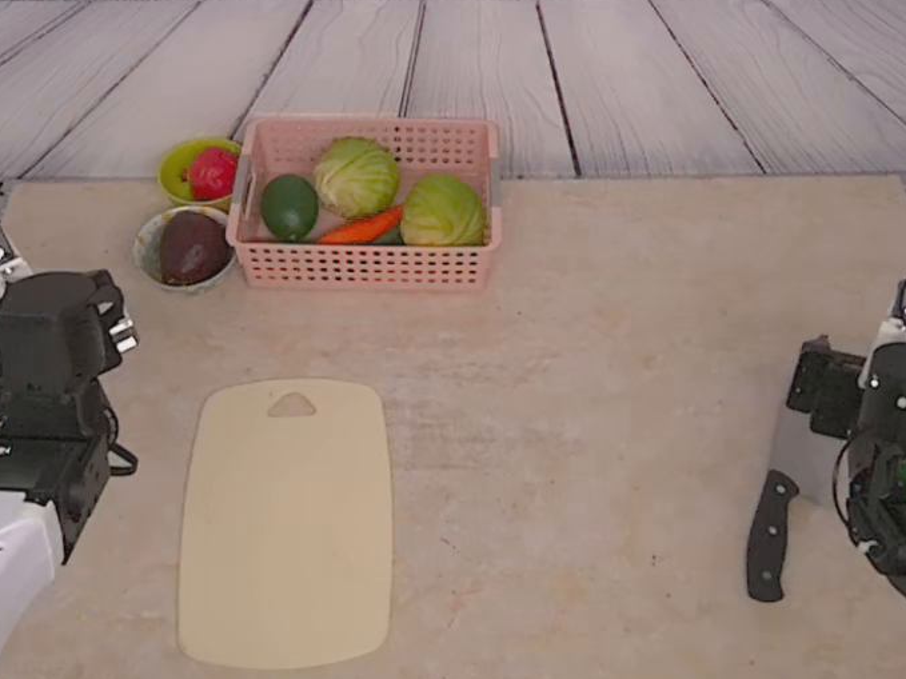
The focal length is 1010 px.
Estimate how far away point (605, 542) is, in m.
0.94
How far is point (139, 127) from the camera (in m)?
1.21
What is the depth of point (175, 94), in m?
1.18
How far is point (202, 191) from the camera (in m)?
1.18
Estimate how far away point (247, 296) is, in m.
1.12
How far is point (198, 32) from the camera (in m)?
1.11
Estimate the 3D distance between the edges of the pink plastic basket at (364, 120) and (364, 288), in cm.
22.6
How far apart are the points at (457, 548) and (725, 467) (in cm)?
27.7
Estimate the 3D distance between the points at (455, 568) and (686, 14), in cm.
62.9
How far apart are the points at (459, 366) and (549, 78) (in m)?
0.35
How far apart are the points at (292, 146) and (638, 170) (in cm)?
43.4
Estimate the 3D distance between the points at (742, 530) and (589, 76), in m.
0.52
